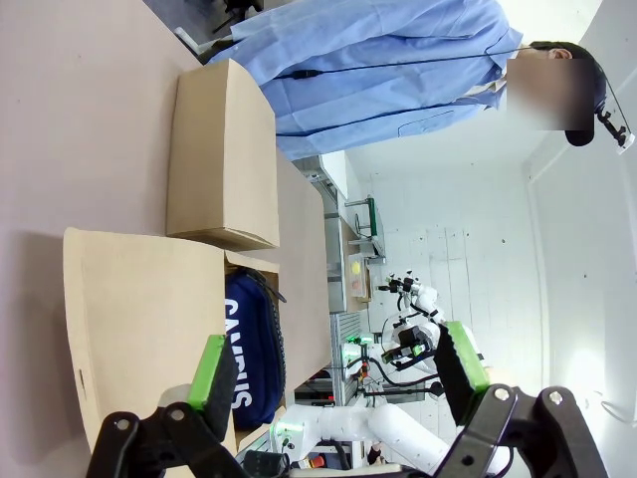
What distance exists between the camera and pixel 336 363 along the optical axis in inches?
78.74

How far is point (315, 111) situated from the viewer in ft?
2.572

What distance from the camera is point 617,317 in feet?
6.434

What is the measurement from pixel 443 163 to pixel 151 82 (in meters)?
3.441

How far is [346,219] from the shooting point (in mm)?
2294

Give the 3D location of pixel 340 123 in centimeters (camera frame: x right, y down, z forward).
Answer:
(5.3, -28.4, 82.0)

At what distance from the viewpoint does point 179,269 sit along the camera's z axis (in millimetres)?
324

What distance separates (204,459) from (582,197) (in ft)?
10.850

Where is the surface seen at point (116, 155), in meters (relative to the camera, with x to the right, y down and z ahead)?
(-0.221, -0.097, 0.346)

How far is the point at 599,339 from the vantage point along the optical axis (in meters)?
2.158

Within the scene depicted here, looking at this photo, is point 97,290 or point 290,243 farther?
point 290,243

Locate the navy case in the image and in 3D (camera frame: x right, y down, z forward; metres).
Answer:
[254,348], at (-0.088, 0.142, 0.475)

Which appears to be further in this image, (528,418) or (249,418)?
(249,418)

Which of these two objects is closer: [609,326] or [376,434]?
[376,434]

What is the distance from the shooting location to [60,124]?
10.43 inches

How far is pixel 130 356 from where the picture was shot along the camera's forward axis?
259 millimetres

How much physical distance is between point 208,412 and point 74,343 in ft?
0.614

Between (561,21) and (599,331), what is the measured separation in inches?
90.65
